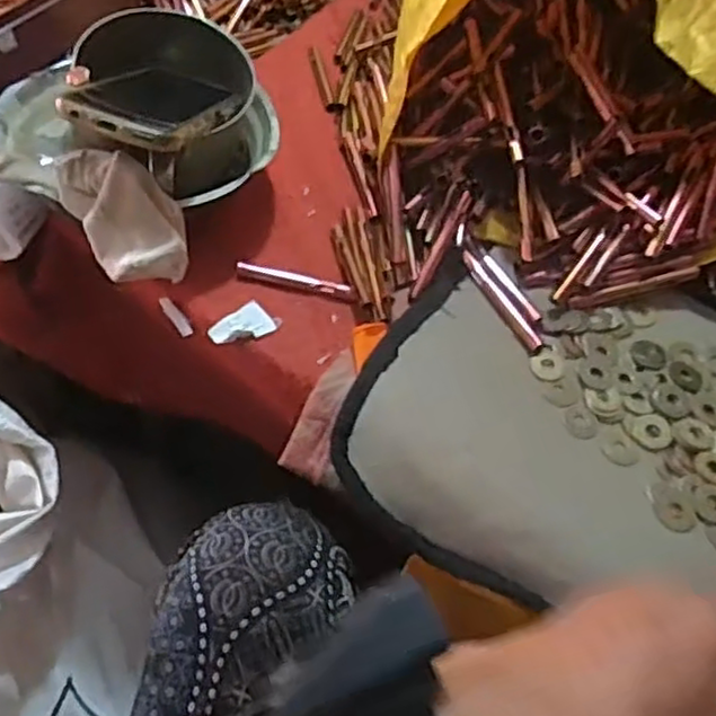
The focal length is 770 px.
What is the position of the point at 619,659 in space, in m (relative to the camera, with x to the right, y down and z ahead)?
(0.095, 0.110, 0.313)

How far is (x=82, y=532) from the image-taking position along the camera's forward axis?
678 millimetres

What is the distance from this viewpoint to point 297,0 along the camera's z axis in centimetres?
77.5

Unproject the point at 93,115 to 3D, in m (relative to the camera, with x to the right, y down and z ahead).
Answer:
(-0.155, -0.142, 0.423)

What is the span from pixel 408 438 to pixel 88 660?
1.272 ft

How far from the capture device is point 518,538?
450 millimetres

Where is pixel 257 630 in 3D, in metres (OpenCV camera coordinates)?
(-0.048, 0.126, 0.372)

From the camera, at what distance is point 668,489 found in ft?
1.56

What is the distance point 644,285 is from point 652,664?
0.30m

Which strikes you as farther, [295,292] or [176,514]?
[176,514]

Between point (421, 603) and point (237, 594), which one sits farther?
point (237, 594)

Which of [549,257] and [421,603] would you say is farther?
[549,257]

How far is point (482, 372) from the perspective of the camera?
504 mm

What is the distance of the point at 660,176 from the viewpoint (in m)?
0.54

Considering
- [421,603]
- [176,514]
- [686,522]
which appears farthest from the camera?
[176,514]

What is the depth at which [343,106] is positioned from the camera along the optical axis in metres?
0.64

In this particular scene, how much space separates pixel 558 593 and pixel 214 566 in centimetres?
19.4

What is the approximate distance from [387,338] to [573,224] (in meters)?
0.15

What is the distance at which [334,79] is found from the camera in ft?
2.20

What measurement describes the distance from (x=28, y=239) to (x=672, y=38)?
456 millimetres

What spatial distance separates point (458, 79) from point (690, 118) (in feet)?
0.55

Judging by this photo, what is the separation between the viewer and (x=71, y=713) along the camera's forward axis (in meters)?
0.62

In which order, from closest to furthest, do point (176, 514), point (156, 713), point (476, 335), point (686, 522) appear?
point (156, 713), point (686, 522), point (476, 335), point (176, 514)
